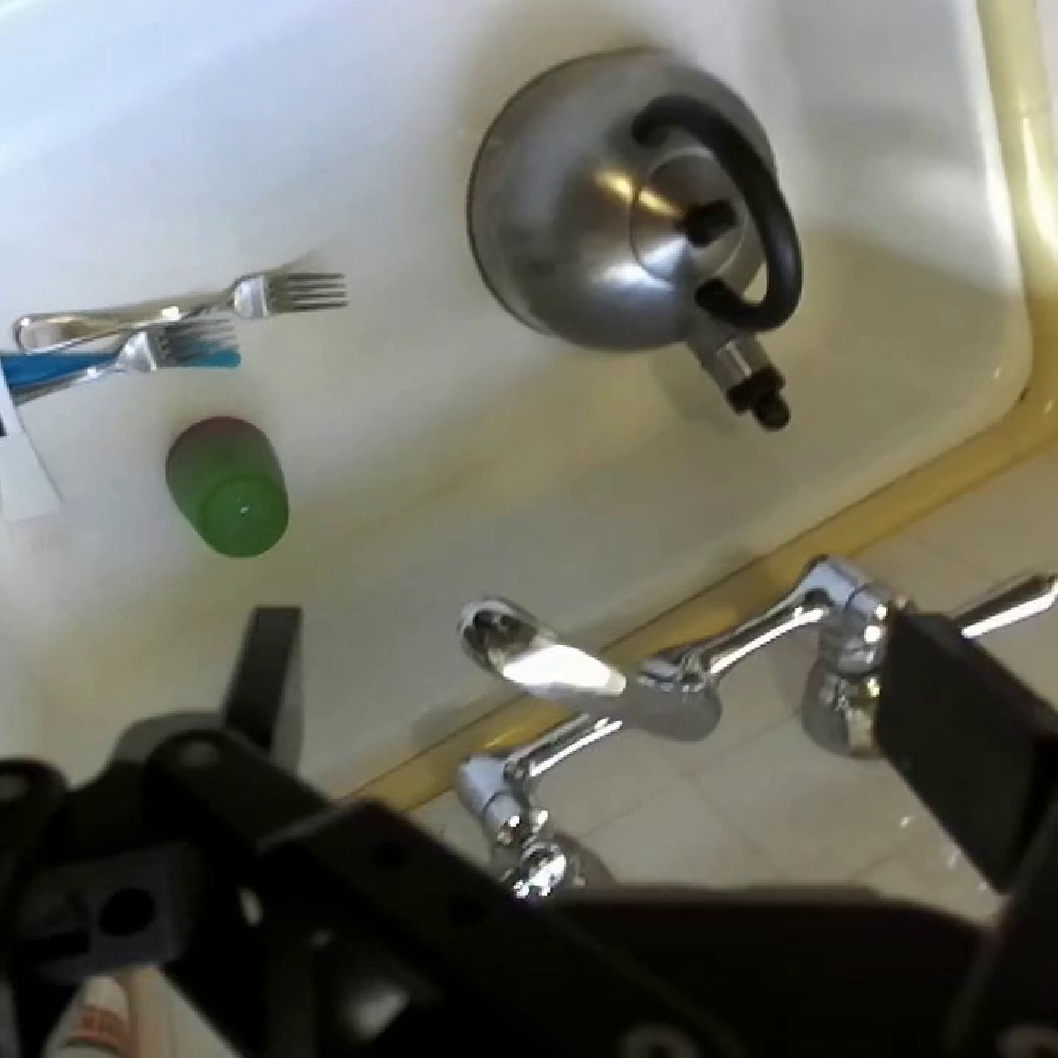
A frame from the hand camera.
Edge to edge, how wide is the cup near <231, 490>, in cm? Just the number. 6.9
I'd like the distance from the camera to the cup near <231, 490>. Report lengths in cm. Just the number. 64.8
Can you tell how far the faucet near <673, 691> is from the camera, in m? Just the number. 0.490
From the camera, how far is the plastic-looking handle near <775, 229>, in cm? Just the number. 54.9
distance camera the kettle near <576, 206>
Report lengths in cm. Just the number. 66.4
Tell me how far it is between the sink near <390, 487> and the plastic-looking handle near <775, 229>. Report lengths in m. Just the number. 0.332
